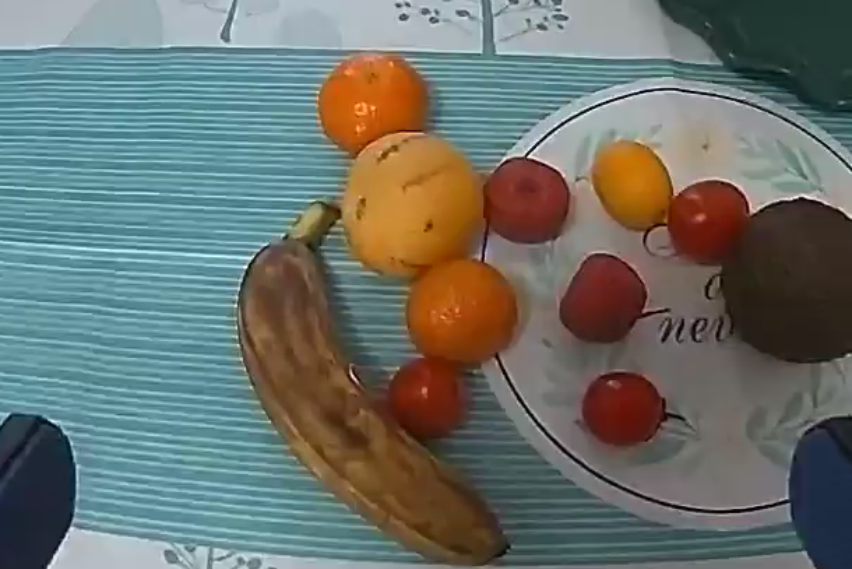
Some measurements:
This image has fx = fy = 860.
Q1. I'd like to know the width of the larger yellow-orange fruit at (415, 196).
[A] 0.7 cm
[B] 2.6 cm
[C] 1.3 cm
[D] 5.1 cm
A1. D

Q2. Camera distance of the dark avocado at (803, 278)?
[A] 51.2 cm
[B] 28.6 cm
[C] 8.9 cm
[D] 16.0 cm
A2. B

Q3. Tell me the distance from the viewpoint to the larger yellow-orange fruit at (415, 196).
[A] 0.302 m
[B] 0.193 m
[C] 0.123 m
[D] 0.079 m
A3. A

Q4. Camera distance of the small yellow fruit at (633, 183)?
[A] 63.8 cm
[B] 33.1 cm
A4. B

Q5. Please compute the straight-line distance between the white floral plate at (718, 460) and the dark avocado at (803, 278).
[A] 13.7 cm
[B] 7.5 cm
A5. B

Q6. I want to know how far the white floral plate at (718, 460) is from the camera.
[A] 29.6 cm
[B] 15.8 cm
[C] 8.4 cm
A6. A

